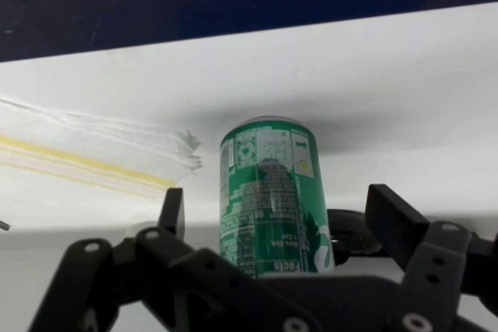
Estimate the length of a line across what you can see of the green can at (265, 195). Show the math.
Actual size ≈ 5.5 cm
Edge pixels: (219, 199), (323, 192)
Apparent size = √((323 − 219)² + (199 − 192)²) = 104 px
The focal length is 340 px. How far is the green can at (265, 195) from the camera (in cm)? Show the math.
Distance from the camera = focal length × actual size ÷ apparent size = 340 × 5.5 ÷ 104 = 18.0 cm
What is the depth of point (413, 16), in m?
0.129
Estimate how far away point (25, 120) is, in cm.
19.3
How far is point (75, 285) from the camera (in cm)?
9.0
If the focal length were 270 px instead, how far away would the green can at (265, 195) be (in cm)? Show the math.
Distance from the camera = focal length × actual size ÷ apparent size = 270 × 5.5 ÷ 104 = 14.3 cm
